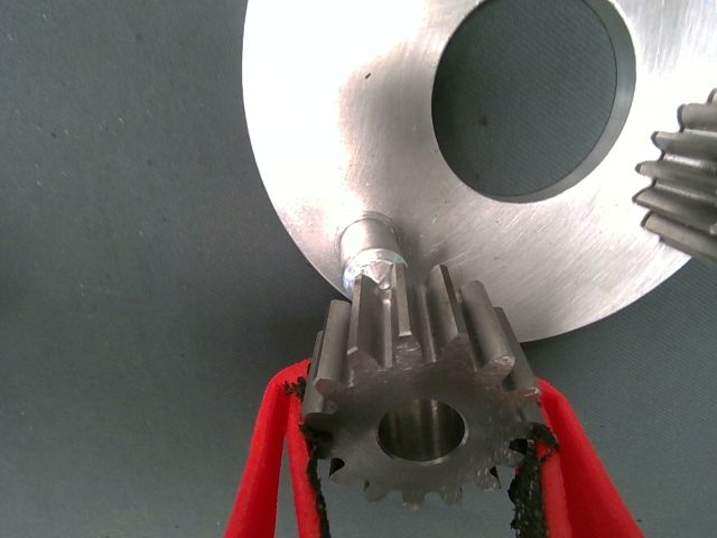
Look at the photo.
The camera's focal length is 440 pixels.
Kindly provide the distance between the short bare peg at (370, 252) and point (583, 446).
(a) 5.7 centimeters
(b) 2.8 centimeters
(a)
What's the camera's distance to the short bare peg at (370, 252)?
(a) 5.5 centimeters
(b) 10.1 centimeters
(b)
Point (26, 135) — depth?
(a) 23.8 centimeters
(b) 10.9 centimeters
(b)
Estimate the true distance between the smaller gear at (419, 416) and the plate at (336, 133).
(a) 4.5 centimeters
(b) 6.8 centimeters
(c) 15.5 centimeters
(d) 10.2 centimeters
(b)
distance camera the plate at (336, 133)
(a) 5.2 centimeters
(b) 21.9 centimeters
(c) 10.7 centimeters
(c)
